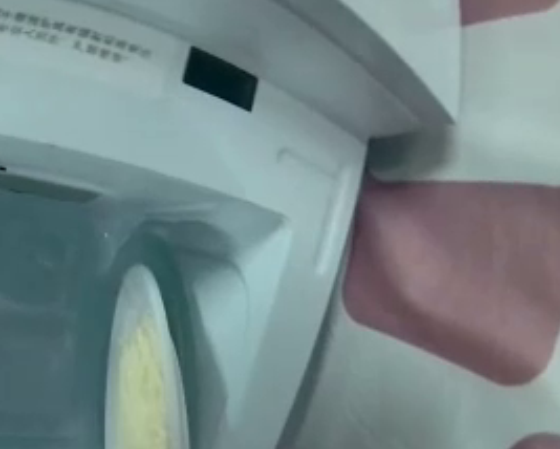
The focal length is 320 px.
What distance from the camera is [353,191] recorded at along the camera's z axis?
13.0 cm

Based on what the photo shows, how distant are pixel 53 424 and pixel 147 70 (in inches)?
14.59

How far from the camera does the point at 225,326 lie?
123 mm

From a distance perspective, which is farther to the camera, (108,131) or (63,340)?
(63,340)

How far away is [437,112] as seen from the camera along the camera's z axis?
4.24 inches

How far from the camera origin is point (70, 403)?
25.7 centimetres

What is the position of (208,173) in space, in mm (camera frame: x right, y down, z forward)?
(-19, -15, 90)

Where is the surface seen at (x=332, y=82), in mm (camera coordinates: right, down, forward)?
(17, -43, 102)

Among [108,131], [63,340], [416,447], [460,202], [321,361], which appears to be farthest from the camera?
[63,340]

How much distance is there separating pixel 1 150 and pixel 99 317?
259 millimetres

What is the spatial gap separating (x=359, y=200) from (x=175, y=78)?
98mm

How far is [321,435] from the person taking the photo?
0.125m

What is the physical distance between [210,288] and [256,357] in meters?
0.043

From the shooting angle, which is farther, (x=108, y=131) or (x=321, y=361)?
(x=321, y=361)

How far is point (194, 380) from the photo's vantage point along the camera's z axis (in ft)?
0.421

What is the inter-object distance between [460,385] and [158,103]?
0.124 metres

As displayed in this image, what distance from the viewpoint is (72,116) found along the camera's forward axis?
66 mm

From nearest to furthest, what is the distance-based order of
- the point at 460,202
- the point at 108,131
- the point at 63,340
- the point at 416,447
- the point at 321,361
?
1. the point at 108,131
2. the point at 416,447
3. the point at 460,202
4. the point at 321,361
5. the point at 63,340

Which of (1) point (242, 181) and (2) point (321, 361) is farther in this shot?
(2) point (321, 361)

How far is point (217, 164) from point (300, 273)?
48 millimetres

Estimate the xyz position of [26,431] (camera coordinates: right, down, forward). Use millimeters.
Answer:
(-270, 213, 217)

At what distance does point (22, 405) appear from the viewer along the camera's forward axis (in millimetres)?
222

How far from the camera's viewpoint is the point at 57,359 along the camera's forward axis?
0.254 metres
